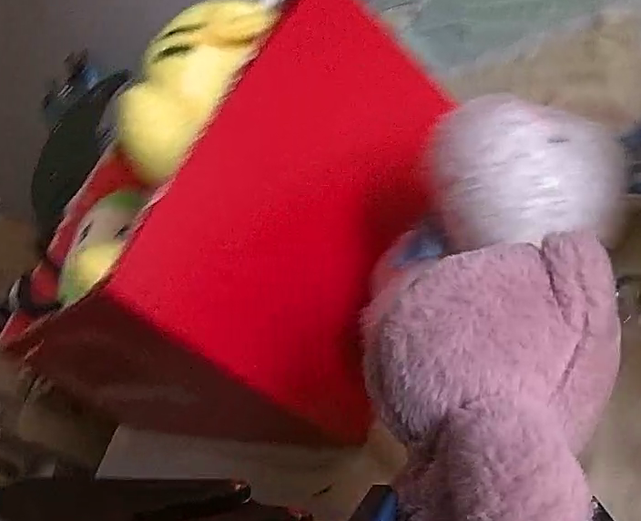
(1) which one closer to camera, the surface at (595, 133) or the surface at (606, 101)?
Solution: surface at (595, 133)
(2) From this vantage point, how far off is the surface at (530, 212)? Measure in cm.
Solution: 20.7
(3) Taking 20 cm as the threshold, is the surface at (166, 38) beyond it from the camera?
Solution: yes
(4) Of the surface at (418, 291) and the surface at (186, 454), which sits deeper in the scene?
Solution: surface at (186, 454)
